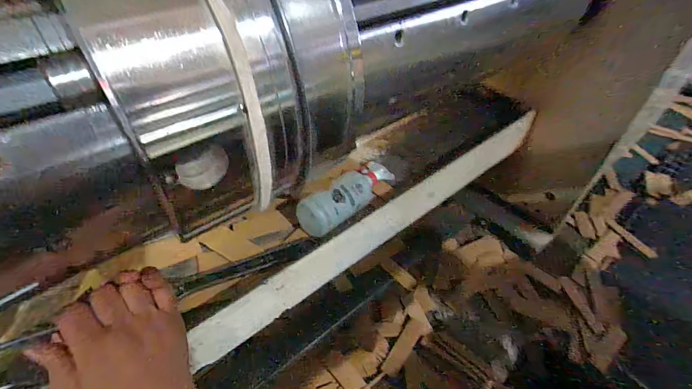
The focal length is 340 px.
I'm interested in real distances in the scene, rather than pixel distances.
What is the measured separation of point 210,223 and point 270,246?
0.27m

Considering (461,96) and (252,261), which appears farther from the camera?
(461,96)

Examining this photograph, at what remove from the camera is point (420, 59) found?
69.0 cm

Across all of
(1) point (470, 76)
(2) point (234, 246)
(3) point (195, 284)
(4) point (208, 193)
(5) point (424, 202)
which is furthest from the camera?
(5) point (424, 202)

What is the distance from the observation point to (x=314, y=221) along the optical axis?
1.778ft

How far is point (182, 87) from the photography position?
258mm

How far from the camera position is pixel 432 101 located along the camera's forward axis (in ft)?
2.25

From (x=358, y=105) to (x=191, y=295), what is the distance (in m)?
0.37

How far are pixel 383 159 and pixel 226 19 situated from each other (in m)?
0.58

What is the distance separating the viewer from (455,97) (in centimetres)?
64.6

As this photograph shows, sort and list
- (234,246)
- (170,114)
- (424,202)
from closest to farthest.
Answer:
(170,114) < (234,246) < (424,202)

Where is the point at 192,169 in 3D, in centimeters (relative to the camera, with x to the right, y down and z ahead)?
(-11.1, -1.8, 24.4)

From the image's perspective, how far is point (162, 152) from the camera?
264mm

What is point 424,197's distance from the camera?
70.7cm

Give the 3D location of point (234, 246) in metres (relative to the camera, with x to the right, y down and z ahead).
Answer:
(-0.184, 0.086, 0.559)

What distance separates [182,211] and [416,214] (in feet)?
1.70

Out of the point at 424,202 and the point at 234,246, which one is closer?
the point at 234,246

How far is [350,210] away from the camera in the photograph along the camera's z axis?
1.866ft

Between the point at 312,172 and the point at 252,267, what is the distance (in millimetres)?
180

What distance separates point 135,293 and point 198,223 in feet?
0.24

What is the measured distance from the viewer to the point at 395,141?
0.74 meters

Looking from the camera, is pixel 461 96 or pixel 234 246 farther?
pixel 461 96

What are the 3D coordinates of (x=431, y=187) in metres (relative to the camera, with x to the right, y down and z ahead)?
(0.177, -0.015, 0.699)
